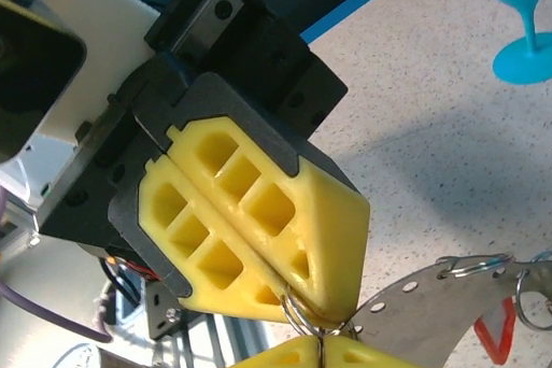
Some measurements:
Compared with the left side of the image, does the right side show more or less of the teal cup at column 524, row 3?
More.

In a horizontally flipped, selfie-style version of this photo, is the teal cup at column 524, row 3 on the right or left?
Left.

